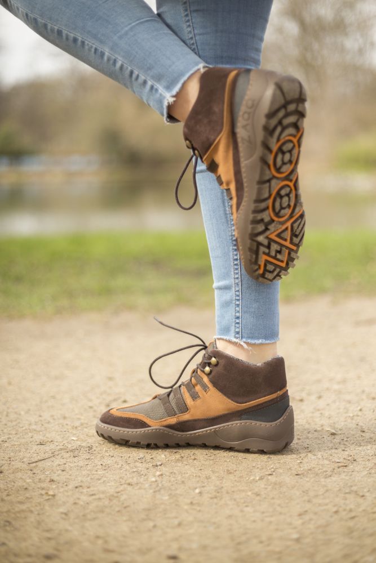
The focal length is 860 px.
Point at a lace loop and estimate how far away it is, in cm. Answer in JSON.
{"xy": [199, 349], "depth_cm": 126.4}
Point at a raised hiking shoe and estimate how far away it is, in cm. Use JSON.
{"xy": [253, 160], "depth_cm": 105.4}
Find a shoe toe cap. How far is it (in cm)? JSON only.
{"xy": [122, 421], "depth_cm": 125.0}
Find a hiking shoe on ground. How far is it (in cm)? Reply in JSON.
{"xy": [211, 408], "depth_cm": 121.1}
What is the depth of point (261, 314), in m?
1.179
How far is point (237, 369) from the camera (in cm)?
118.8
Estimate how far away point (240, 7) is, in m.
1.157
